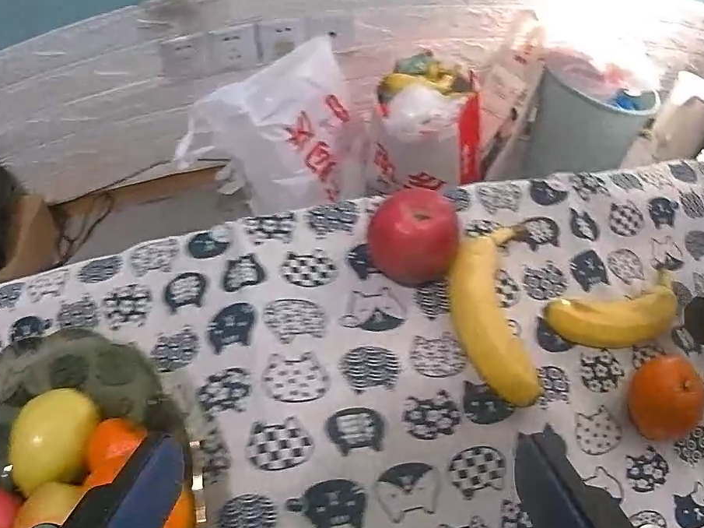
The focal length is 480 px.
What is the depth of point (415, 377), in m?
0.330
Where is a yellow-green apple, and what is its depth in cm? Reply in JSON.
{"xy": [52, 434], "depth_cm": 25.6}
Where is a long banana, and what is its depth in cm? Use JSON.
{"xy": [485, 323], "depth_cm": 32.2}
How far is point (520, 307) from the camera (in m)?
0.367
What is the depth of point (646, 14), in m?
0.764
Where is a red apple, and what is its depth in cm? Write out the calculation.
Pixel: (412, 246)
Edges: (407, 285), (419, 187)
Apparent size = sqrt((419 - 407)^2 + (285 - 187)^2) = 99 px
True size ≈ 7.2 cm
Distance from the camera = focal length * true size / apparent size = 480 * 7.2 / 99 = 34.9 cm
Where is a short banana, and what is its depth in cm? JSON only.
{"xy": [614, 317], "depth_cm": 32.9}
